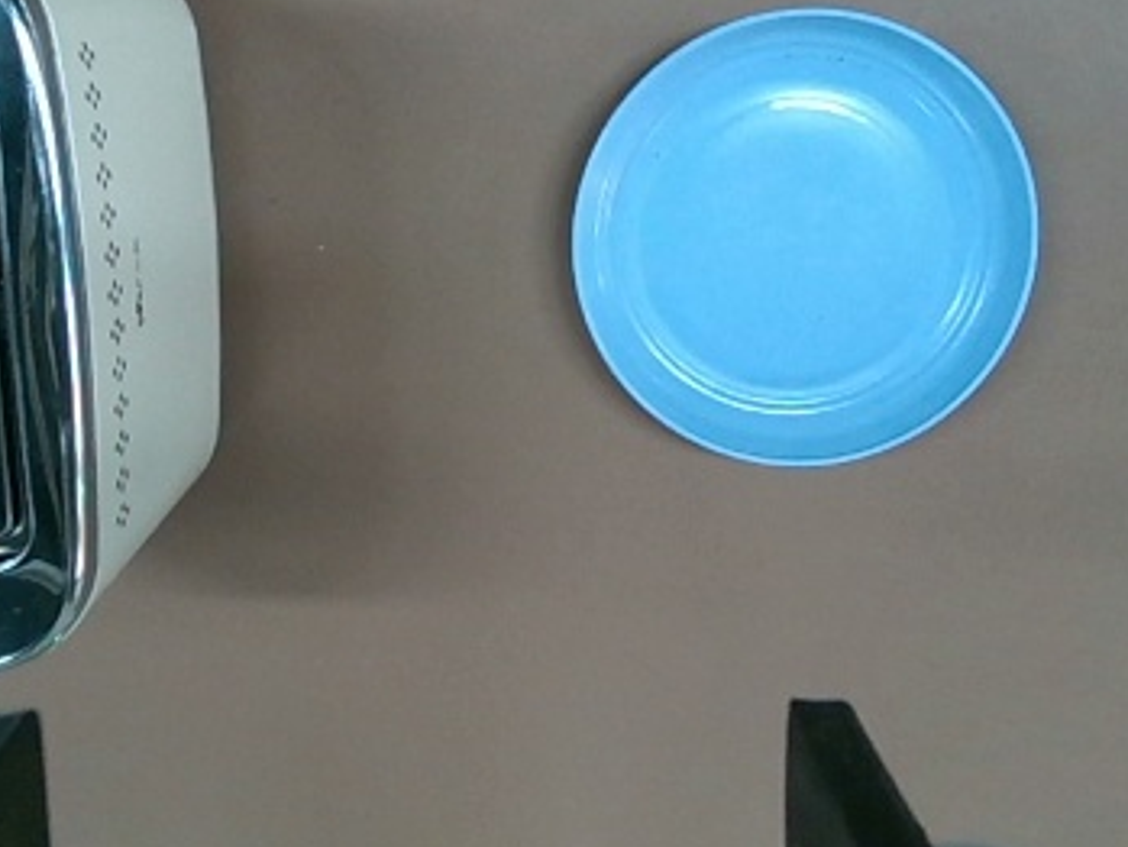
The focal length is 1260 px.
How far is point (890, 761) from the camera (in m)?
0.600
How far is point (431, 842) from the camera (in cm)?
61.6
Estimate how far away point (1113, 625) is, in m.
0.584
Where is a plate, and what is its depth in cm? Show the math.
Pixel: (806, 214)
Endpoints: (573, 237), (1035, 237)
Size in pixels = 1035 − 573 = 462 px
Real size ≈ 19.7 cm
Distance = focal length × real size ÷ size in pixels = 1260 × 19.7 ÷ 462 = 53.7 cm
